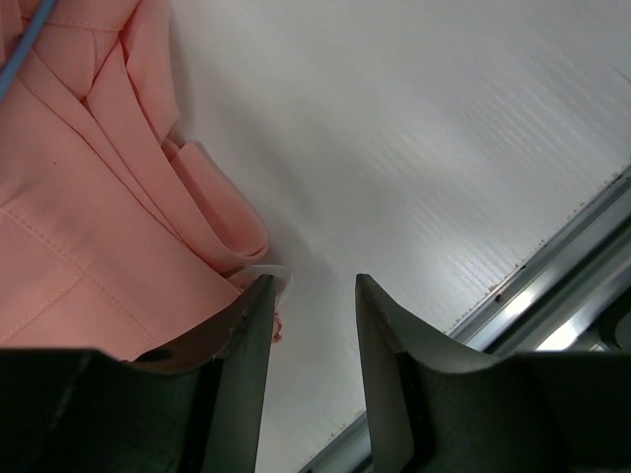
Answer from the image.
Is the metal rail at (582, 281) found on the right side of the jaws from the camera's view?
yes
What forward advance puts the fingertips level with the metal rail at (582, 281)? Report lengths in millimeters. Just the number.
17
